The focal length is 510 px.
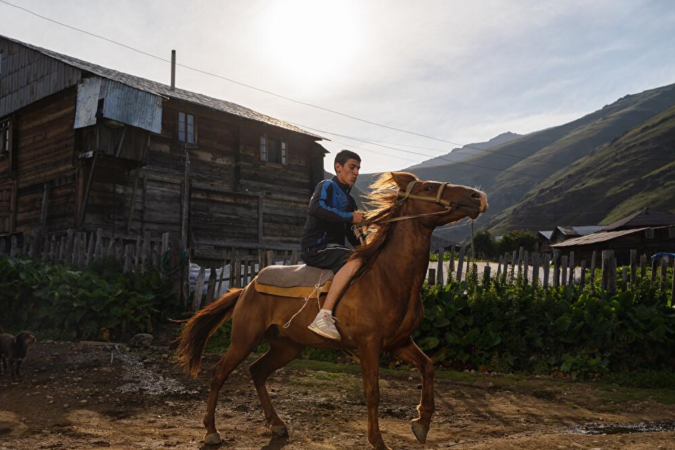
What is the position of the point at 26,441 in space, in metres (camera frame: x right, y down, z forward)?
(-2.85, 1.99, 4.51)

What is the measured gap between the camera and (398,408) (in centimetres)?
621

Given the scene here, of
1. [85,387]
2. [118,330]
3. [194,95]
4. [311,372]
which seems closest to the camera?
[85,387]

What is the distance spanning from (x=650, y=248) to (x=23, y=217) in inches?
1692

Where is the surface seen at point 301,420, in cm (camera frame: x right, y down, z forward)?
(-39, 215, 548)

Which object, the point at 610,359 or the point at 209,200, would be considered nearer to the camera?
the point at 610,359

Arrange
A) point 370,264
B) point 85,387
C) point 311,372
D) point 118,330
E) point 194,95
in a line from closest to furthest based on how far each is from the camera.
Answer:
point 370,264, point 85,387, point 311,372, point 118,330, point 194,95

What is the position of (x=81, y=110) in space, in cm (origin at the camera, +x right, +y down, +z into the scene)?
(-843, -376, 1650)

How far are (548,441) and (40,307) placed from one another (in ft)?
32.4

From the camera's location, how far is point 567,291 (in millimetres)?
9244

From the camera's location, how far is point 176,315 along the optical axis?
10773 mm

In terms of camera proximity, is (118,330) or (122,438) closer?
(122,438)

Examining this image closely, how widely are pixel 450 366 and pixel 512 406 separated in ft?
7.31

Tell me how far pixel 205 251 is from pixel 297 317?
15.5 m

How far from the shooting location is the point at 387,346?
4.37 meters

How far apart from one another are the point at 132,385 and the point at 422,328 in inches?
187

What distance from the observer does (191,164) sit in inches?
778

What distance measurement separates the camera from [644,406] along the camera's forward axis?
6610 millimetres

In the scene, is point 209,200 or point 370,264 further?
point 209,200

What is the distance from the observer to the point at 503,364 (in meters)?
8.39

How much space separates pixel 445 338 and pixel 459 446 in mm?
4147

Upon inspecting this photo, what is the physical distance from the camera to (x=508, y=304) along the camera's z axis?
885 centimetres

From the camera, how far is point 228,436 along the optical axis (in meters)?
4.86
